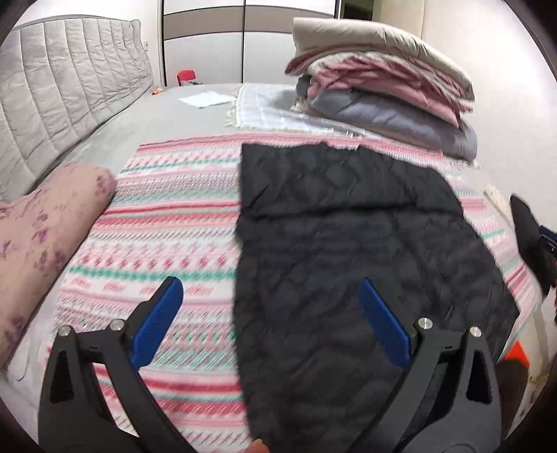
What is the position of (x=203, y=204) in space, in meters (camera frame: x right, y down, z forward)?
(-0.133, -0.036, 0.396)

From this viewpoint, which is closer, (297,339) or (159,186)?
(297,339)

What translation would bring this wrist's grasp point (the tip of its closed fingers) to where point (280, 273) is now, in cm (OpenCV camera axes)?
(1.1, 3.2, 15.2)

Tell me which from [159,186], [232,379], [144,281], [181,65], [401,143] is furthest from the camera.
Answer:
[181,65]

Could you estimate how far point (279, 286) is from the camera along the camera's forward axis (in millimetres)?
269

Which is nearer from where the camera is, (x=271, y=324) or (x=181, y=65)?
(x=271, y=324)

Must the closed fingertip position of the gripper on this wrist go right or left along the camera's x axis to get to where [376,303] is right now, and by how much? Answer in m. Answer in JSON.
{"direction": "right", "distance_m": 0.050}

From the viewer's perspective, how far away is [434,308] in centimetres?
24.7

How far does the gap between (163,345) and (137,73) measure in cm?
137.6

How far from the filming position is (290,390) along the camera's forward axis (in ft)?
0.57

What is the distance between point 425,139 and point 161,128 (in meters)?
1.06

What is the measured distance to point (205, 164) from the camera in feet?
1.66

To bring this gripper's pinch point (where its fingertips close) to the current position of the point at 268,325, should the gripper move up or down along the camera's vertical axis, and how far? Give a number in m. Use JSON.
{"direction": "down", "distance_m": 0.082}

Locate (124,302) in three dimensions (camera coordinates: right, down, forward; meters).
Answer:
(-0.210, 0.112, 0.235)

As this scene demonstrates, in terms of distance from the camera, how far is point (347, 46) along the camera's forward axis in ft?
1.75

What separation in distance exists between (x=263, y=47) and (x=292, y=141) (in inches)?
55.53

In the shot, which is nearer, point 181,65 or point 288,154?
point 288,154

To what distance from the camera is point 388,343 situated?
7.4 cm

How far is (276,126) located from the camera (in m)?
0.70

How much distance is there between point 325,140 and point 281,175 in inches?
13.18

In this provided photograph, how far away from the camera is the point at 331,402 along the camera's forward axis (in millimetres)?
164

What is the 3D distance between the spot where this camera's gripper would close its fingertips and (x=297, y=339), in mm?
134

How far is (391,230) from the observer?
1.211 ft

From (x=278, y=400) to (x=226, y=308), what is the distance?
135mm

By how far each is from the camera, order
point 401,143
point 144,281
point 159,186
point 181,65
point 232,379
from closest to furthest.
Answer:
point 232,379
point 144,281
point 159,186
point 401,143
point 181,65

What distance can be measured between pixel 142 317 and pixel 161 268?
24.3cm

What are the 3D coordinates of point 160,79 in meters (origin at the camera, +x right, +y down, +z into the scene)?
(-0.918, -1.177, 1.277)
